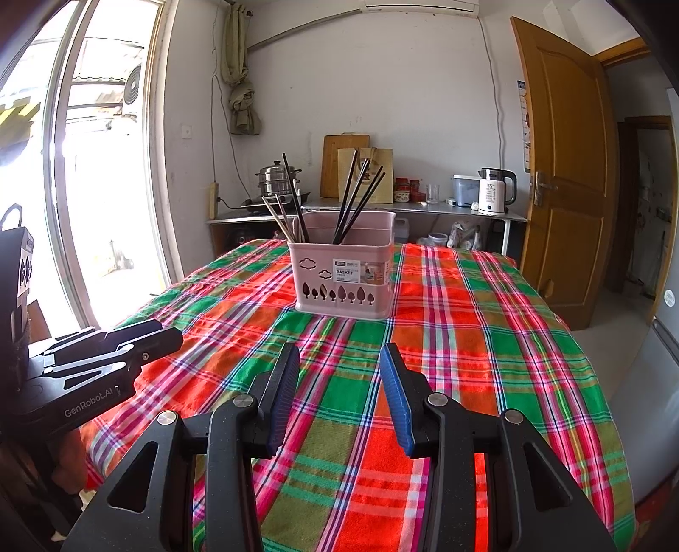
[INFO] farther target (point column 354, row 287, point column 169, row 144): point column 169, row 144
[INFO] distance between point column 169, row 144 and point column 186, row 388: 1.452 meters
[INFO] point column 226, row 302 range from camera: 0.427 meters
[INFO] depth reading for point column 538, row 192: 0.985 meters
